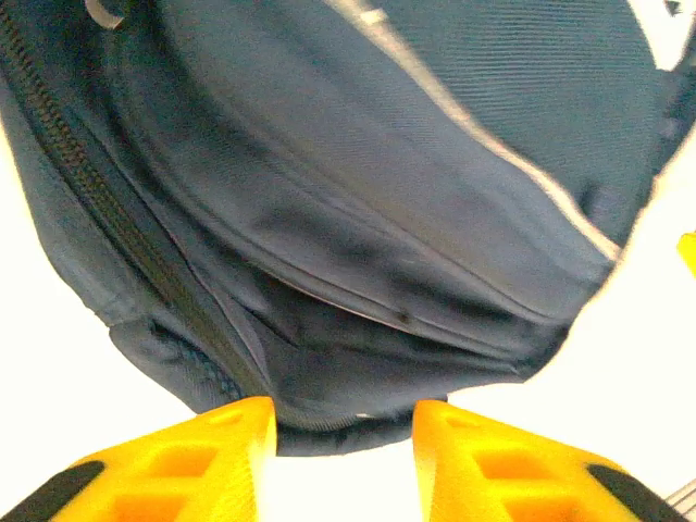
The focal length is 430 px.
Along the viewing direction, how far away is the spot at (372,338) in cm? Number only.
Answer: 17.6
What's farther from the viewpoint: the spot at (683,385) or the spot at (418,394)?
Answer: spot at (683,385)
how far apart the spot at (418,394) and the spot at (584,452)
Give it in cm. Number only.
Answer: 11.7
